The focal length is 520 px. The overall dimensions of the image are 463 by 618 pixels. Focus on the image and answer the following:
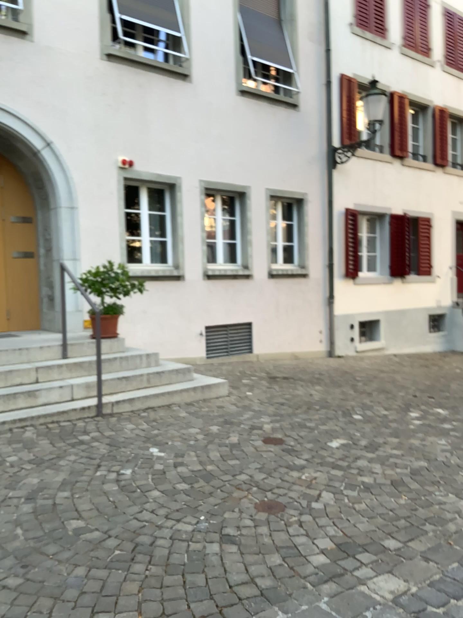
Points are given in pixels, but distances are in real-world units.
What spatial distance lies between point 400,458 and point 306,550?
156cm

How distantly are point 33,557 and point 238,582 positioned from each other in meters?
1.00

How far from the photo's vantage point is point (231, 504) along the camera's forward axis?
3166 millimetres

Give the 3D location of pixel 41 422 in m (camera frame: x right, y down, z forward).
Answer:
(-1.75, 1.11, 4.78)

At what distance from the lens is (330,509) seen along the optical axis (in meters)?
3.16

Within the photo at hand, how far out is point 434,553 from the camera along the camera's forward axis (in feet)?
8.81

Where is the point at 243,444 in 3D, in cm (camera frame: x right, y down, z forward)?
(11, 115, 421)

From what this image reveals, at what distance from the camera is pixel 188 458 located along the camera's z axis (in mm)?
3889

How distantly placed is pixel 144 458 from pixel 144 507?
2.67 ft

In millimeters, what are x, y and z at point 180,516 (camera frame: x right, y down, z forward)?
(-286, 1237, 2988)

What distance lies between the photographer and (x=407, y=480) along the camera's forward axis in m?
3.64

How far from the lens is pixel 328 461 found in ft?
12.7

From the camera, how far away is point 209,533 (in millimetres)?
2801

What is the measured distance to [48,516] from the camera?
2932mm

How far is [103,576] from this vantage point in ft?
7.84
